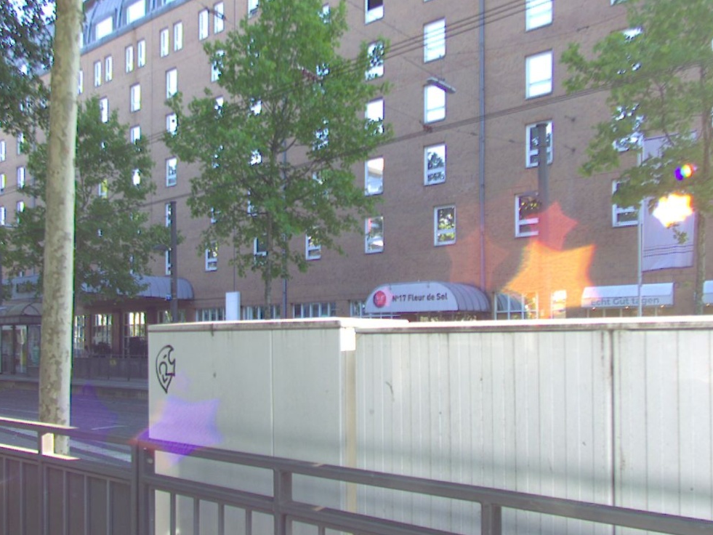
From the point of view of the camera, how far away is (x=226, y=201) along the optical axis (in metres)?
20.3

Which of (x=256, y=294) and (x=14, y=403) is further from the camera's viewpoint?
(x=256, y=294)

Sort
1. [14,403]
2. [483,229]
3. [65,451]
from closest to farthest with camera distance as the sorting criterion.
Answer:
[65,451], [14,403], [483,229]

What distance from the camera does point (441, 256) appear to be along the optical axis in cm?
3312

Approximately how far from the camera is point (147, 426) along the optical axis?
13878mm

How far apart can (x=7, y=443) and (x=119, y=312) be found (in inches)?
1556

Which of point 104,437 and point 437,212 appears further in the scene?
point 437,212

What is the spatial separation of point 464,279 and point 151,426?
802 inches

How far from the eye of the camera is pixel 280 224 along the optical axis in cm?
2257

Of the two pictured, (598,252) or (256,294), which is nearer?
(598,252)

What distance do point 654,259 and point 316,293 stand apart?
18.0m

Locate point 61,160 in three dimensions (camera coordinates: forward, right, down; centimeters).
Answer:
(412, -172, -61)

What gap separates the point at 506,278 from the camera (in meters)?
31.2

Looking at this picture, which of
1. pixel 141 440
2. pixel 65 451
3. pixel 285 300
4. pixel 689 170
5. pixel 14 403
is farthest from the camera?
pixel 285 300

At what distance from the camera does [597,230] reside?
2911 cm

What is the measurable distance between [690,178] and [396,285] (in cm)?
2011

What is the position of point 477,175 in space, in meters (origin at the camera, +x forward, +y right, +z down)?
(32.40, 5.10, -3.78)

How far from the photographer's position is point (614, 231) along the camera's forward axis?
28.8 m

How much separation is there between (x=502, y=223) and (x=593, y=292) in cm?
481

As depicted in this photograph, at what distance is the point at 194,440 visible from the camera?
12.1m

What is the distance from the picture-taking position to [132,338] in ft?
154

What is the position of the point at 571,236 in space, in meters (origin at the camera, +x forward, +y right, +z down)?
(29.70, 8.30, -1.11)

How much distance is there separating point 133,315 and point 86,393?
25.6 m
